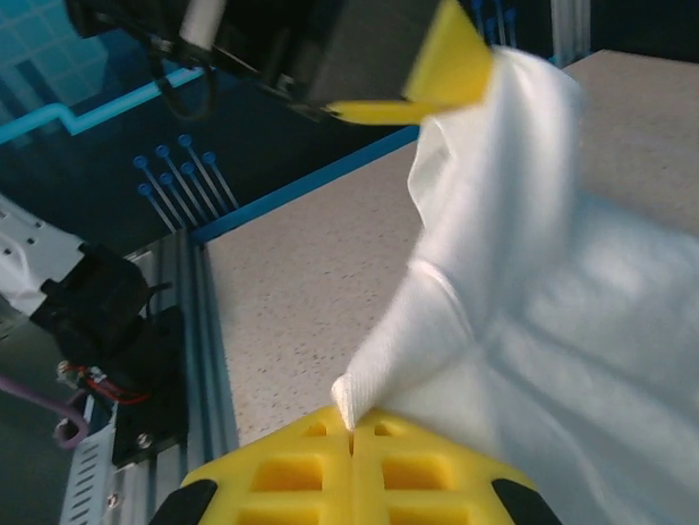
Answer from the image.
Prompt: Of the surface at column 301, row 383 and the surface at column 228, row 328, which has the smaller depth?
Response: The surface at column 301, row 383.

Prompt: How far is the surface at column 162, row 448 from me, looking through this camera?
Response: 390 millimeters.

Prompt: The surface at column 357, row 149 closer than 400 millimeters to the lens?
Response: Nope.

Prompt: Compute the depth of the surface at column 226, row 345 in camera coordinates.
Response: 469 millimeters.

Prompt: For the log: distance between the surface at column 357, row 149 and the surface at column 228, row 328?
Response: 401 millimeters.

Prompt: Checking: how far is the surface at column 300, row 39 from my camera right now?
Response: 162 millimeters.

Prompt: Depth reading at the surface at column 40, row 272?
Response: 349 millimeters.

